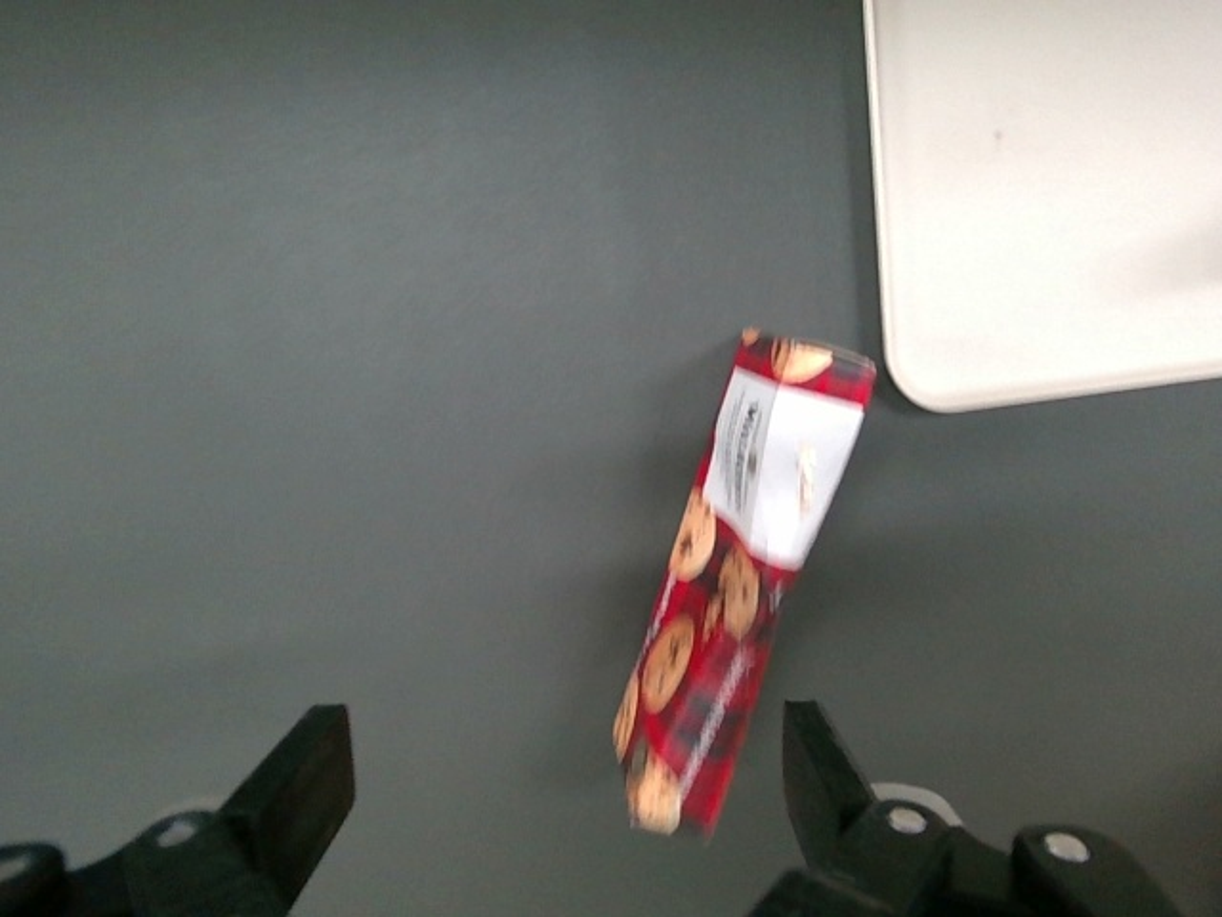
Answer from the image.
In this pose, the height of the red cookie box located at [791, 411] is 87 mm.
